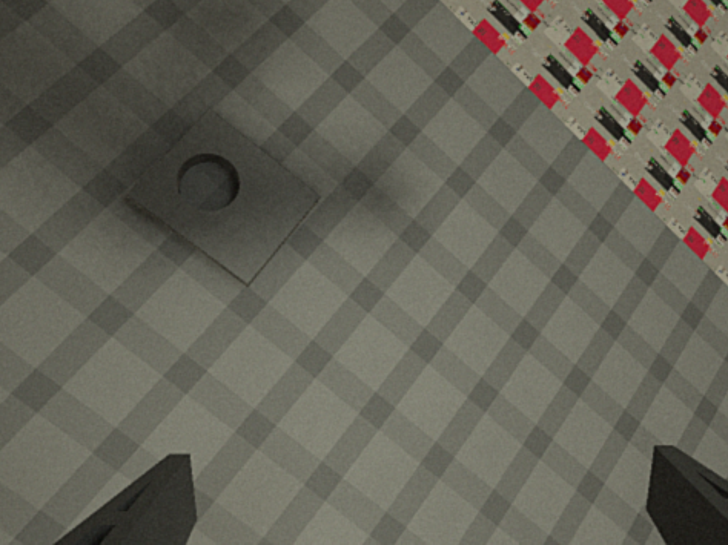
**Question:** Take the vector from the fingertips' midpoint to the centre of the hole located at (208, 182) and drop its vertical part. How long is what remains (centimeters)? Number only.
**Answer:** 13

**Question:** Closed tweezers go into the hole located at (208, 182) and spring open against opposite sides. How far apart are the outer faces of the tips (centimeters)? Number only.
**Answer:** 3

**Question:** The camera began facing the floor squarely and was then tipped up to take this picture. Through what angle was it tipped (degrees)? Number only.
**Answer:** 13

